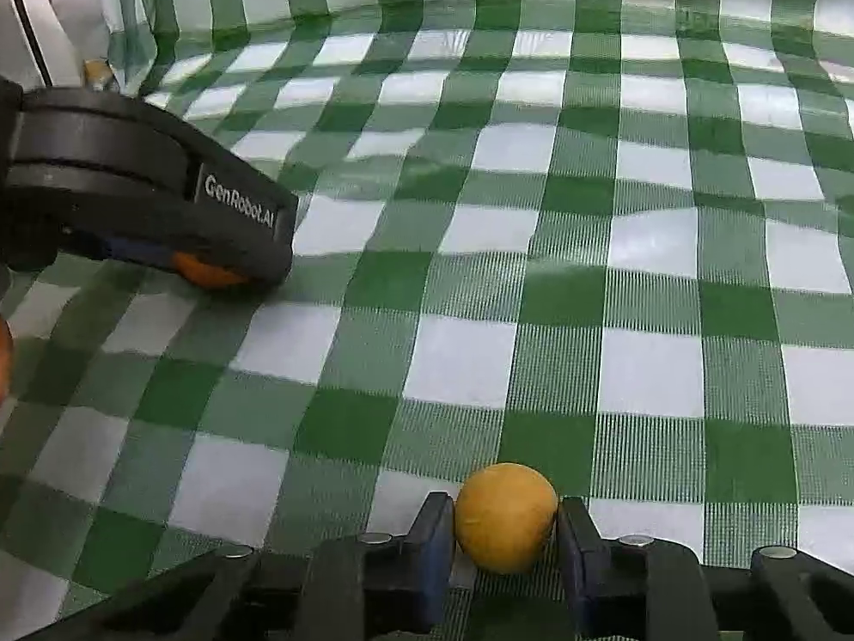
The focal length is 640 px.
[request] Drag the green-and-white checked cloth at 738,162 horizontally toward the nearest side edge of the frame. Which of its sides is at the back, left or right? Return JSON.
[reply] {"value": "left"}
[request] Want the green-and-white checked cloth at 738,162 farther from the image centre? Push it from which side, right or left? Return JSON.
[reply] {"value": "left"}
